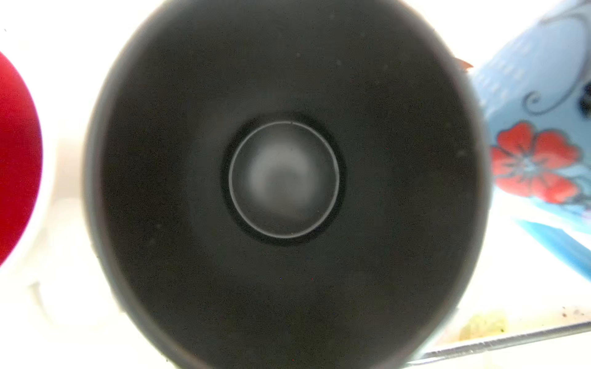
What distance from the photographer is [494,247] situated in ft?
0.50

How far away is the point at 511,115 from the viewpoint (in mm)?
72

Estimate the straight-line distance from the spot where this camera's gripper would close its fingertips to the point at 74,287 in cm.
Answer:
15.5

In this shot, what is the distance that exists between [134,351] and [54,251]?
3.32 inches

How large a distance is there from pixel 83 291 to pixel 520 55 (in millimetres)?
261

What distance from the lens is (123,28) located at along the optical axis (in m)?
0.15

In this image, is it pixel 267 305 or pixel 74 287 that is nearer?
pixel 267 305

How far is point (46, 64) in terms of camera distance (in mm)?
147

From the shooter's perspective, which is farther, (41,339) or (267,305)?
(41,339)

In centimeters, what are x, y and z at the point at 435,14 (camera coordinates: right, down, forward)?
(11.3, -11.7, 15.8)

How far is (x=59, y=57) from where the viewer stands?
0.15m

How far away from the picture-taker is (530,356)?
0.478ft

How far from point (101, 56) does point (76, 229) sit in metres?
0.12

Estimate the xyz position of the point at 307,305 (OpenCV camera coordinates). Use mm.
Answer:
(6, 39, 69)

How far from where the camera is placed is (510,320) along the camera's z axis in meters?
0.15

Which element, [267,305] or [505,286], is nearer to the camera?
[267,305]

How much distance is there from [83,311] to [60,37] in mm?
182

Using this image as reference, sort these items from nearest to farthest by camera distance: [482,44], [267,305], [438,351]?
[267,305] → [438,351] → [482,44]

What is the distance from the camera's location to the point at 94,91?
5.80 inches

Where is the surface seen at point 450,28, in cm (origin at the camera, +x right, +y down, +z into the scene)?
(12.4, -10.7, 15.8)

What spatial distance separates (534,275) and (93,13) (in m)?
0.37

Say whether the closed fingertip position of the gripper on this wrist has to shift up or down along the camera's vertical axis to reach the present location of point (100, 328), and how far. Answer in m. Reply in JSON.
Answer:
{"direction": "down", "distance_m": 0.046}

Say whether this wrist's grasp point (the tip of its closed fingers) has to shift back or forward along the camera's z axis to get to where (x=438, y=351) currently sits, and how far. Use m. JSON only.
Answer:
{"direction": "forward", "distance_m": 0.042}

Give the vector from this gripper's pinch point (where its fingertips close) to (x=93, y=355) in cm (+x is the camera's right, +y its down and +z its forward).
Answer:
(-13.2, 6.3, 4.7)

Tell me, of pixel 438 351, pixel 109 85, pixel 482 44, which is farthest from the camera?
pixel 482 44

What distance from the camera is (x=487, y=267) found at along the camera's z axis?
0.15m
